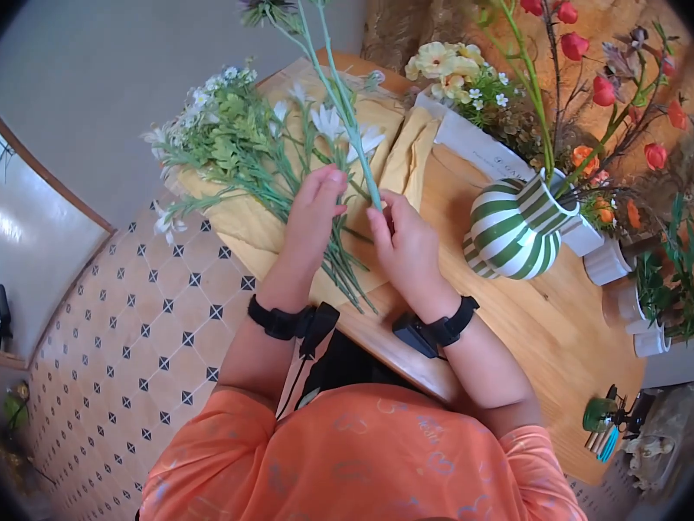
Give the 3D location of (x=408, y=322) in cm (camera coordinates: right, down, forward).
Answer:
(7.5, 7.5, 31.6)

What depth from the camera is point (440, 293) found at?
276 mm

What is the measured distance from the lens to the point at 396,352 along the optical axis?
14.57 inches

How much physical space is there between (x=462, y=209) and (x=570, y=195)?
0.22 m

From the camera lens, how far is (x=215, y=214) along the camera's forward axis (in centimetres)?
39.5

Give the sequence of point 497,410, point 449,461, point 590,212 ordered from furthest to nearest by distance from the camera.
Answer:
point 590,212 > point 497,410 > point 449,461

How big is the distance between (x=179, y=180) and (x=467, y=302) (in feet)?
1.77

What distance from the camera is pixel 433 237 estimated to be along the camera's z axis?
0.27 meters

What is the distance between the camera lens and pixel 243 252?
1.194ft

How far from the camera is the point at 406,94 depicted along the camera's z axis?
1.636 feet

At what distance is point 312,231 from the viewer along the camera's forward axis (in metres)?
0.28

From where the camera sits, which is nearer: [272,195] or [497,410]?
[497,410]

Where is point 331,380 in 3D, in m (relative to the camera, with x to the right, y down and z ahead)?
(-0.030, 0.243, 0.501)

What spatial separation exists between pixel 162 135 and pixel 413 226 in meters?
0.51

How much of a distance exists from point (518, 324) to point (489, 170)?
305mm

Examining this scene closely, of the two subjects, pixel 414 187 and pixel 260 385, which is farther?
pixel 414 187

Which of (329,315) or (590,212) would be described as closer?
(329,315)

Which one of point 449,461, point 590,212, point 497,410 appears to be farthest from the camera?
point 590,212

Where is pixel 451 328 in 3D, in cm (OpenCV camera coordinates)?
(11.5, 7.5, 27.1)

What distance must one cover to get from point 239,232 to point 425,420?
363 mm

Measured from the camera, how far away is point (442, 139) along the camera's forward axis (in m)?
0.49

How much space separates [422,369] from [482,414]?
0.12 m

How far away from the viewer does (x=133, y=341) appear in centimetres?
100.2
